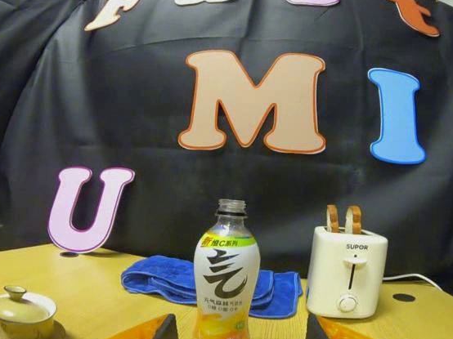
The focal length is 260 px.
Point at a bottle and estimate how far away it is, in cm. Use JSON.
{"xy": [228, 251], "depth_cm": 20.1}
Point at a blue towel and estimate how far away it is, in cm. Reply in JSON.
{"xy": [159, 275], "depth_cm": 42.4}
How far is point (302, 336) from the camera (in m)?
0.31
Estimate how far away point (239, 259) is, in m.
0.20
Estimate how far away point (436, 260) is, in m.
0.52
